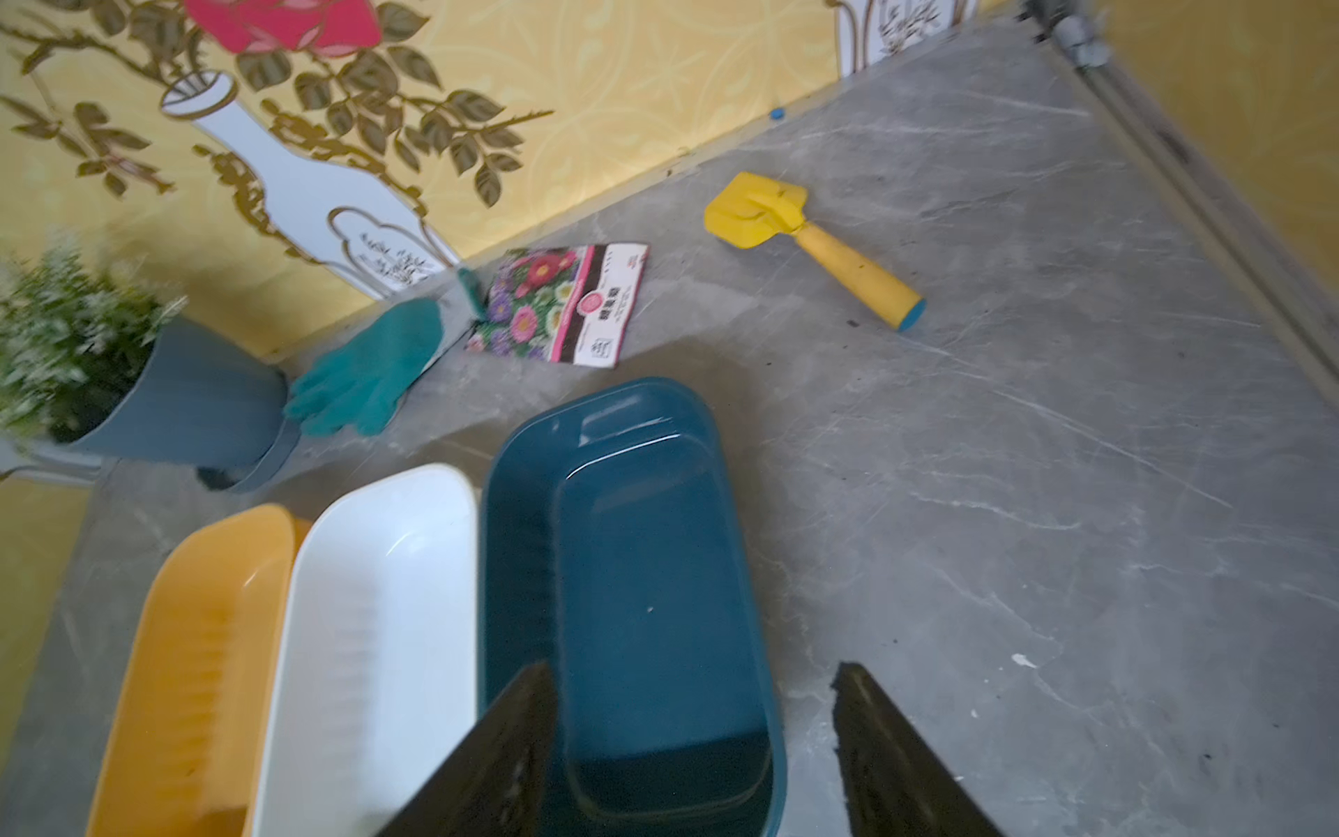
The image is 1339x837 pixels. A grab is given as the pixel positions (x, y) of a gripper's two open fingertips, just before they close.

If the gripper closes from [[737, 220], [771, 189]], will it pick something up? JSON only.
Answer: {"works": false, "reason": "finger_hits_object"}

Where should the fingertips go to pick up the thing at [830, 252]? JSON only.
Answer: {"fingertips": [[785, 273], [829, 225]]}

